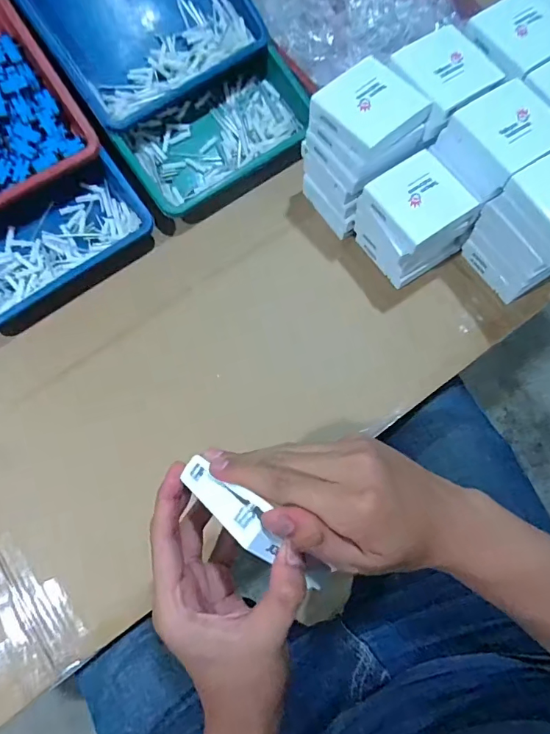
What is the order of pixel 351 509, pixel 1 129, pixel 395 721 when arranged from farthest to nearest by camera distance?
1. pixel 1 129
2. pixel 395 721
3. pixel 351 509

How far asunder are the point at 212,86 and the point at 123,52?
110 mm

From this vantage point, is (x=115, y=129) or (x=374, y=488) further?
(x=115, y=129)

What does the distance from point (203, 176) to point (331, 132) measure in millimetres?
188

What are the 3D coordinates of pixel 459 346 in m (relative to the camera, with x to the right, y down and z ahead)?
(0.217, -0.025, 0.538)

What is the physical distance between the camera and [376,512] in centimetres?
25.0

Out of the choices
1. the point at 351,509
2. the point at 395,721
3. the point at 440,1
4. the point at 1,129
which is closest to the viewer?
the point at 351,509

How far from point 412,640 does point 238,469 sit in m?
0.25

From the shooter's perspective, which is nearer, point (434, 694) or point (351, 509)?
point (351, 509)

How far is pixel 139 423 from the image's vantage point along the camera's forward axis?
0.58 m

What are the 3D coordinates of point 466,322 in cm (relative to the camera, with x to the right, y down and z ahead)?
(22.6, -5.2, 53.8)

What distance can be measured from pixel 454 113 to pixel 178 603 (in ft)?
1.58

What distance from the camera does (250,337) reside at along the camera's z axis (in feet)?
1.88

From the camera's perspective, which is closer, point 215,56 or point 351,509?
point 351,509

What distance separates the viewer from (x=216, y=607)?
0.32 m

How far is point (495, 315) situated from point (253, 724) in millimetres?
480

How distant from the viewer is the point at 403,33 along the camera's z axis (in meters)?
0.58

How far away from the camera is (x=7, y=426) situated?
52.6cm

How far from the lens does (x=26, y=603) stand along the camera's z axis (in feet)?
1.52

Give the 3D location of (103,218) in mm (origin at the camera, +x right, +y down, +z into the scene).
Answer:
(-208, -180, 553)

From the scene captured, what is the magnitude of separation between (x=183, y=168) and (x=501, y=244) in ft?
1.26

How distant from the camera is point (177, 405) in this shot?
1.908 ft

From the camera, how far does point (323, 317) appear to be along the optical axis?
0.54 m
